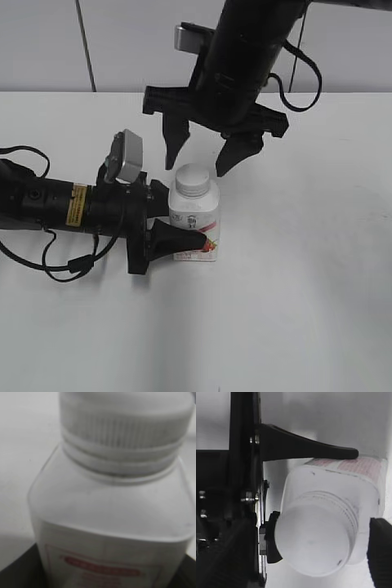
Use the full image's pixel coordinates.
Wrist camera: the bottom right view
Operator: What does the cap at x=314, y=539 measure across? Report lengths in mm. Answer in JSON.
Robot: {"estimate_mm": 36}
